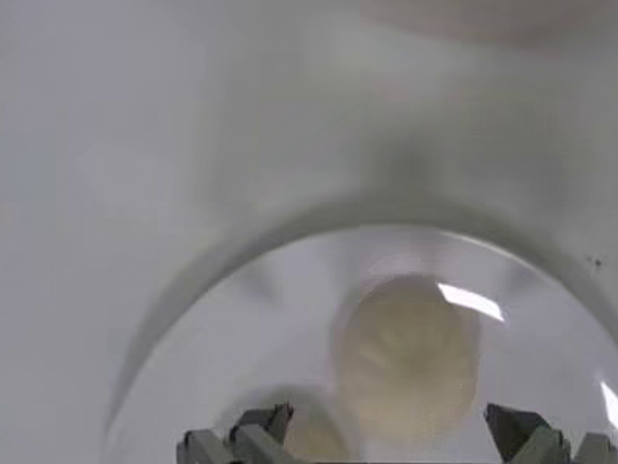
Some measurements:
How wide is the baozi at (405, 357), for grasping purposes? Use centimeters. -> 8.3cm
